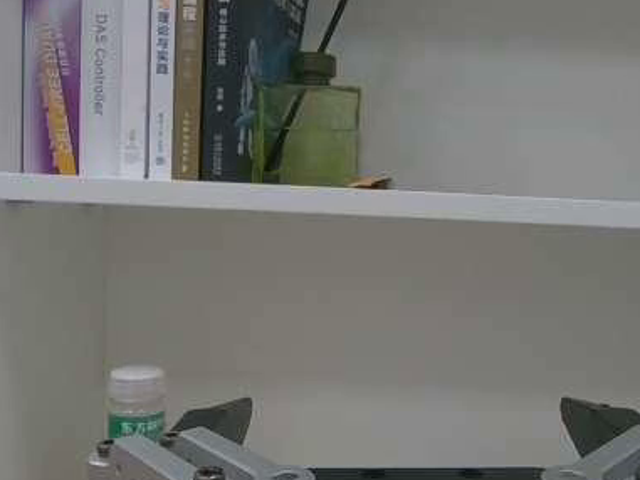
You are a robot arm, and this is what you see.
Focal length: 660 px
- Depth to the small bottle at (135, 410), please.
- The image puts the small bottle at (135, 410) at a depth of 490 mm.
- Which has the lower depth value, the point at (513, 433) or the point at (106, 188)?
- From the camera's viewpoint, the closer of the point at (513, 433) and the point at (106, 188) is the point at (106, 188).
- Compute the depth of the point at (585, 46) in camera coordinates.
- Along the camera's viewing axis, the point at (585, 46) is 673 mm out.
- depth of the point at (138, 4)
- The estimated depth of the point at (138, 4) from the camera is 504 mm.
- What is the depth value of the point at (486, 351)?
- The point at (486, 351) is at a depth of 692 mm.
